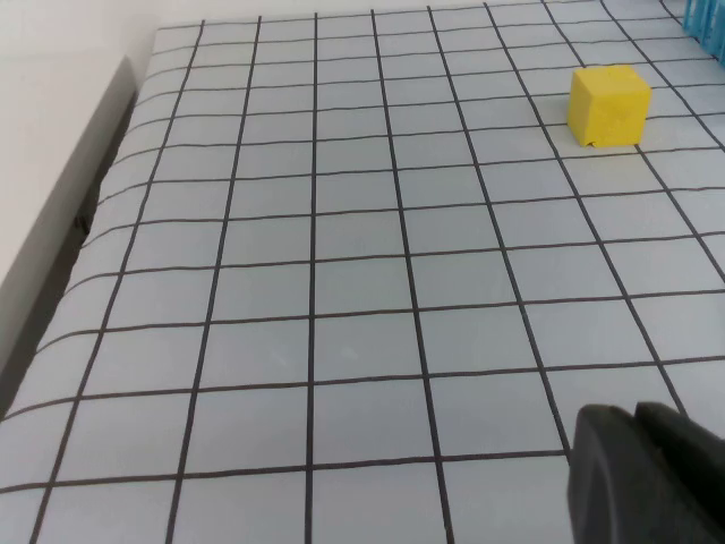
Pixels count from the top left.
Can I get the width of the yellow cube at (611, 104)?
0.05 metres.
